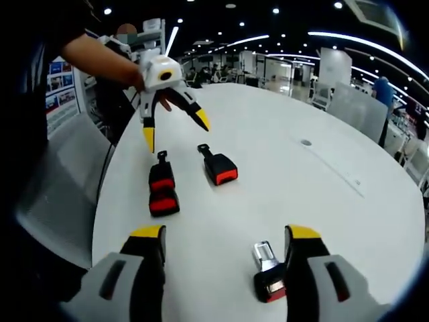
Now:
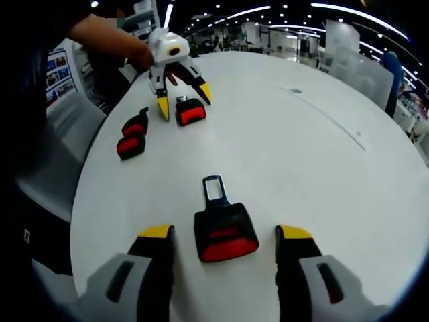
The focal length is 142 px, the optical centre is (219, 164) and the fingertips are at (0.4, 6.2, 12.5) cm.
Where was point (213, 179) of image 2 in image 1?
[262, 244]
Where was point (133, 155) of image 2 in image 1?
[168, 214]
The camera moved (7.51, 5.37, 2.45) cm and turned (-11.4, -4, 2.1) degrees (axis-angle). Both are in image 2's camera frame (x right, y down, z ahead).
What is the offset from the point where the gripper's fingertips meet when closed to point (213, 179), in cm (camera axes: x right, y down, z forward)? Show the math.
In image 1: (262, 244)
Lens distortion: too large to triangulate
Depth ~ 16.4 cm
Right of the camera = (x - centre x) * depth / focal length = (213 - 219) * 16.4 / 142 = -0.7 cm
Down from the camera = (y - centre y) * depth / focal length = (179 - 164) * 16.4 / 142 = 1.7 cm
From the fingertips = (right, down, depth) - fingertips = (-0.7, 1.7, 16.4) - (0.4, 6.2, 12.5) = (-1.1, -4.5, 3.9) cm
Would closing now pinch that exact spot? no
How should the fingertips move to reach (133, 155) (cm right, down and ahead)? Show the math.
In image 1: (168, 214)
Lens distortion: too large to triangulate
Depth ~ 20.5 cm
Right of the camera ~ -14.5 cm
Down from the camera ~ -1.4 cm
From the fingertips = (right, down, depth) - fingertips = (-14.5, -1.4, 20.5) - (0.4, 6.2, 12.5) = (-14.9, -7.6, 8.0) cm
Would closing now pinch that exact spot? no
